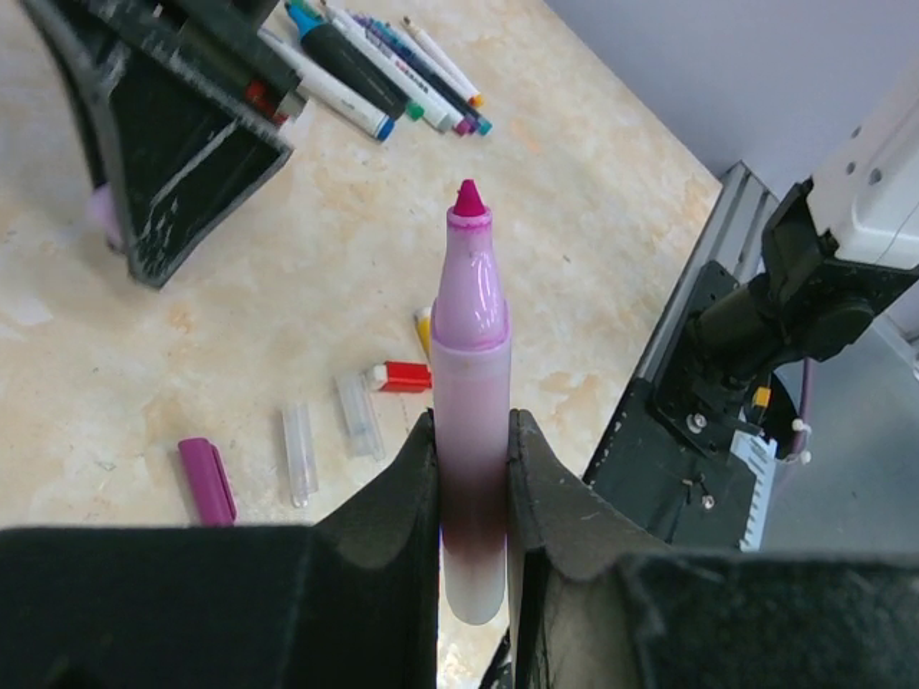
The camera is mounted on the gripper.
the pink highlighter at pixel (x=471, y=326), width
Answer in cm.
1.3 cm
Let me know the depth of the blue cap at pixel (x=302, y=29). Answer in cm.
39.4 cm
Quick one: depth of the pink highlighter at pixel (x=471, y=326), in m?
0.102 m
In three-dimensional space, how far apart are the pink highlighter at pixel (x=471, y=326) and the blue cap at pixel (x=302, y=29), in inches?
14.6 in
